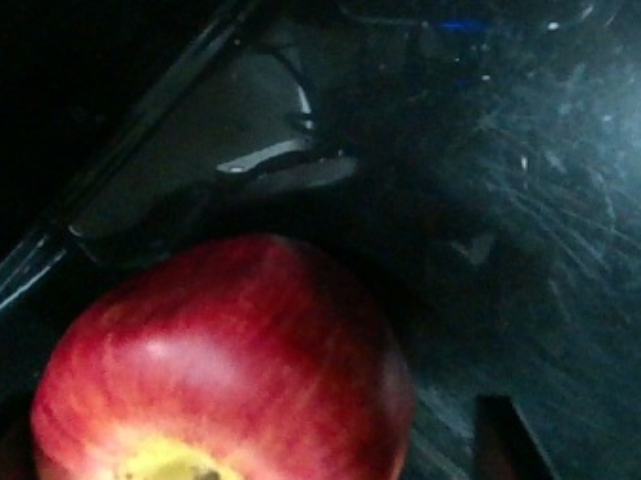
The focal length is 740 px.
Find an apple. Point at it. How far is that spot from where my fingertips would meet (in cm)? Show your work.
Where the fingertips would meet: at (260, 441), depth ≈ 16.4 cm
Apple: at (222, 411), depth ≈ 11.6 cm
Forward = object depth − fingertip depth = 11.6 − 16.4 = -4.8 cm
Right of the fingertips ≈ -0.3 cm
Down from the fingertips ≈ -2.3 cm
Total distance = √(forward² + right² + down²) = √((-4.8)² + (-0.3)² + (-2.3)²) = 5.3 cm
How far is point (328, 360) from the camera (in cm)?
12.3
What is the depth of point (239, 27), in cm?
16.7
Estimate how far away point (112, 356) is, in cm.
12.2
